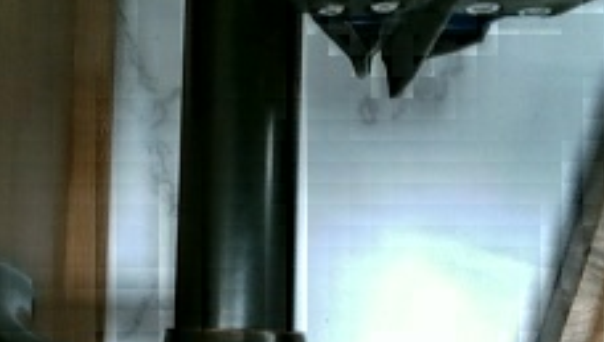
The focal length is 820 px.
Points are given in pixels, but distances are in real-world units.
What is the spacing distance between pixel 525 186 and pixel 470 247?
21 mm

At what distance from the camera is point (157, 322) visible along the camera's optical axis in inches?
8.18

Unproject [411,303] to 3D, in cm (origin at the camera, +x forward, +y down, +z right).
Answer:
(21.1, 3.4, 2.8)

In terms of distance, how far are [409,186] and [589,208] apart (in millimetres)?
44

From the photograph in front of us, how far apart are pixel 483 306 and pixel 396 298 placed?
0.02 metres

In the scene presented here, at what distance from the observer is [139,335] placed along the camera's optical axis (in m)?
0.21

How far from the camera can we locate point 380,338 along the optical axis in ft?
0.69

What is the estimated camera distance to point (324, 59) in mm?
221

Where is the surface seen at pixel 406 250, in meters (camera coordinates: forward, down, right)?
(0.213, 0.021, 0.027)

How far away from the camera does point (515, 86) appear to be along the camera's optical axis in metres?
0.22

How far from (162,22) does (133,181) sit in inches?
1.71

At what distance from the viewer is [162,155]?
21.2 centimetres

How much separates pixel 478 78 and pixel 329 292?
0.07m

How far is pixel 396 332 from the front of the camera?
21.0 centimetres

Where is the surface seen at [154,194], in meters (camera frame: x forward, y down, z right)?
(0.211, 0.006, -0.038)

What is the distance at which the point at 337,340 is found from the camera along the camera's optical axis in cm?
21.0

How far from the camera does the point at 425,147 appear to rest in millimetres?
217
